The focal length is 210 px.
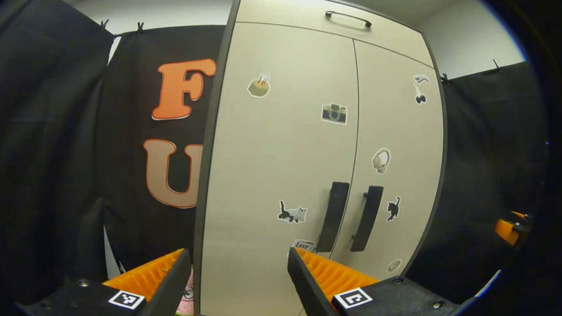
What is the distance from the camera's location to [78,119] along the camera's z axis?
49.8 cm

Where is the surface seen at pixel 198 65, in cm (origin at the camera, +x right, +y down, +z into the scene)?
(-37.4, -51.0, 82.1)

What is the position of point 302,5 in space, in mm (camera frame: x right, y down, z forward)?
(86, -449, 391)

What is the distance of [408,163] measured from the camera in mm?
416

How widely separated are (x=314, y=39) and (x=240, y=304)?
0.721 m

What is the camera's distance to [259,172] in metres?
0.363

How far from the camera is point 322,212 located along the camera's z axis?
0.381 metres

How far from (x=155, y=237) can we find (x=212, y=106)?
34.96 inches

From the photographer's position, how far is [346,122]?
391 millimetres

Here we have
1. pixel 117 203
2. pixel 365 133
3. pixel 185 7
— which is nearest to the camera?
pixel 365 133

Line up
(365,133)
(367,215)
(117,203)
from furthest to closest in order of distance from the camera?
1. (117,203)
2. (365,133)
3. (367,215)

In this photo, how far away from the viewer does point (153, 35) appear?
2.492 feet

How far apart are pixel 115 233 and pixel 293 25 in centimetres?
119.5

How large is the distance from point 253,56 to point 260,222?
37.0cm

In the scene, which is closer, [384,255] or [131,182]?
[384,255]

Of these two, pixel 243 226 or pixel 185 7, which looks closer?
pixel 243 226

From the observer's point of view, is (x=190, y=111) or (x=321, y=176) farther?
(x=190, y=111)

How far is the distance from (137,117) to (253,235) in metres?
0.854

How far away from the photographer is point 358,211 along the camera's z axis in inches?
15.51

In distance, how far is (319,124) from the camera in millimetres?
382

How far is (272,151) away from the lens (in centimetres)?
36.7

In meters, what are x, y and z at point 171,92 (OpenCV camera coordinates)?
(-0.499, -0.354, 0.807)

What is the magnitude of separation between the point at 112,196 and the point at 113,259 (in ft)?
1.253
